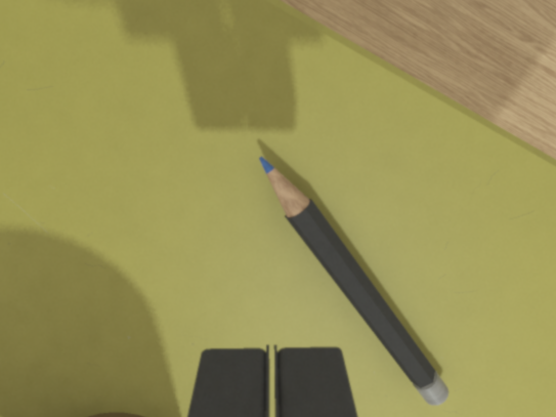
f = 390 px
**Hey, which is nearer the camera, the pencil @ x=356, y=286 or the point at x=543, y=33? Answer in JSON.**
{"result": "pencil @ x=356, y=286"}

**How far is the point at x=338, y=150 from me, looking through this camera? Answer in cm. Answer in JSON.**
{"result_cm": 12.6}

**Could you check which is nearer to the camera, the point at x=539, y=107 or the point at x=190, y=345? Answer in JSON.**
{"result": "point at x=190, y=345"}

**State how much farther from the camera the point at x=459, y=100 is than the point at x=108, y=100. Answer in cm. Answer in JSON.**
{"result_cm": 76.1}

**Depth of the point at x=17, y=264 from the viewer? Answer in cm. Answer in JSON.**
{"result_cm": 14.3}

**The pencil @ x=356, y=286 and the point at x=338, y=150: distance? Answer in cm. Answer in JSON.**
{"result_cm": 4.6}

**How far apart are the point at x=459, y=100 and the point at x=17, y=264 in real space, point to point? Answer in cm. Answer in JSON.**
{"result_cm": 92.7}

